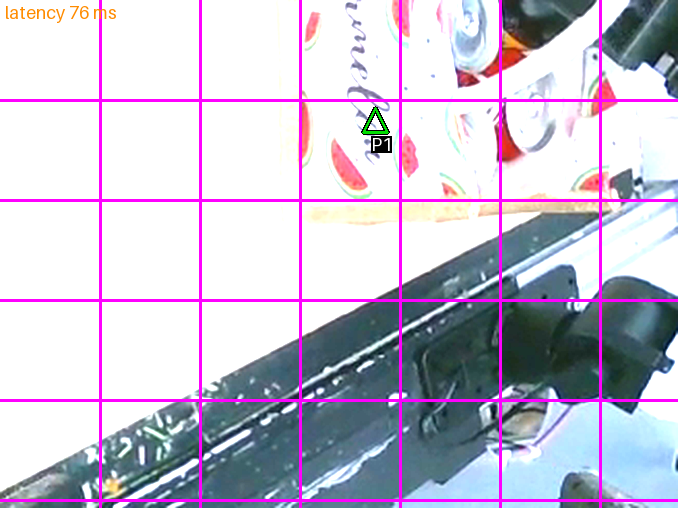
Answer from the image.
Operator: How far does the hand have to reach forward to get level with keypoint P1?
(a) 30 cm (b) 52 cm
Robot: (a) 30 cm
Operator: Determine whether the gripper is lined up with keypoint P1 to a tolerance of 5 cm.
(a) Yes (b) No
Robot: (b) No
